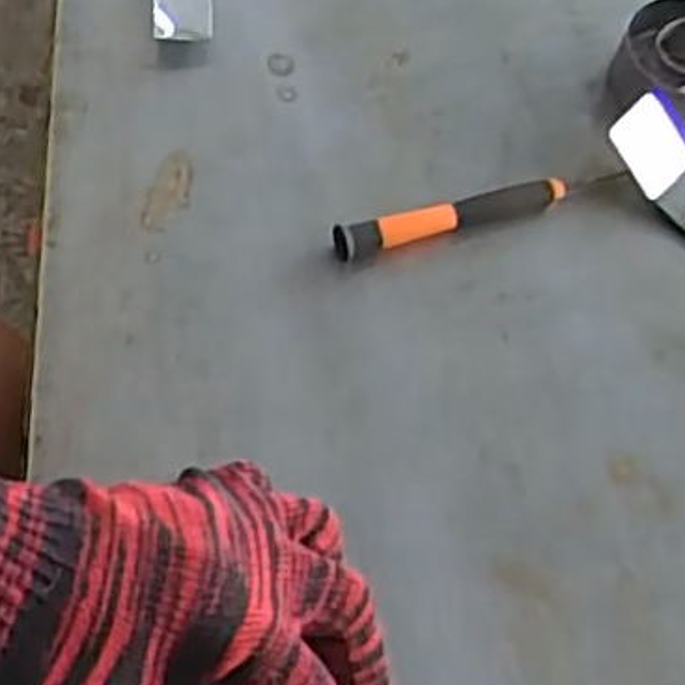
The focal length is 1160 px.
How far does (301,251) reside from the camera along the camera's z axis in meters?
0.472

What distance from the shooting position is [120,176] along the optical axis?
0.478 meters

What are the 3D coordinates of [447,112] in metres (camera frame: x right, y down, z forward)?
(0.045, -0.099, 0.502)

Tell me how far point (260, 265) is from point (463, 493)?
117 mm

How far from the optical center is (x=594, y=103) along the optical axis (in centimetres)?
51.4

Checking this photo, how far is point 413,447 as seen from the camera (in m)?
0.441

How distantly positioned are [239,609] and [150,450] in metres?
0.103

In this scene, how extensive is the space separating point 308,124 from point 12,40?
3.470ft

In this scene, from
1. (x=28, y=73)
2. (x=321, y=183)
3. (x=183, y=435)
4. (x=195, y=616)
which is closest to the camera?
(x=195, y=616)

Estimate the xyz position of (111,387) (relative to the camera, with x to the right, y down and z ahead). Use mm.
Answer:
(-88, 17, 441)

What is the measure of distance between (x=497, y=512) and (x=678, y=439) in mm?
75

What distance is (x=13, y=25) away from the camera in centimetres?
143.9

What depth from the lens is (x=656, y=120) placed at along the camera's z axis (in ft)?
1.583

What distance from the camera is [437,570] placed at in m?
0.425

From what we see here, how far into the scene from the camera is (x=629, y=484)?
444 mm

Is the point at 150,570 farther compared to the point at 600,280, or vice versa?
the point at 600,280

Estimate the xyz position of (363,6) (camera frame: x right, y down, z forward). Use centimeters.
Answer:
(1.0, -15.5, 52.8)

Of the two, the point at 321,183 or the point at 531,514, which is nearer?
the point at 531,514

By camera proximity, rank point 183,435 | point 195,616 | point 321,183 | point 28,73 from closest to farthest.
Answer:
1. point 195,616
2. point 183,435
3. point 321,183
4. point 28,73

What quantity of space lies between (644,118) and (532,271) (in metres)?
0.078

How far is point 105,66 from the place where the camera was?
504 millimetres

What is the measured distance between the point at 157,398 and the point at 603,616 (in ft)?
0.574

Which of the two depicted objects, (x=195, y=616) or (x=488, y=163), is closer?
(x=195, y=616)
